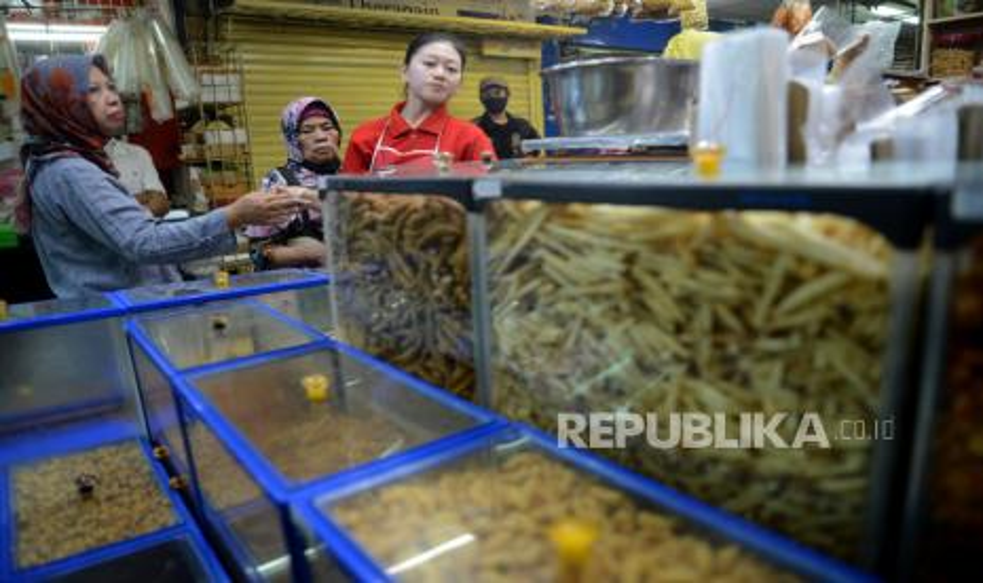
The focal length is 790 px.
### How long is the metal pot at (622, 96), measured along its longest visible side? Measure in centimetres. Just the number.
32

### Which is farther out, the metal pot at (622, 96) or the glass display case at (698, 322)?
metal pot

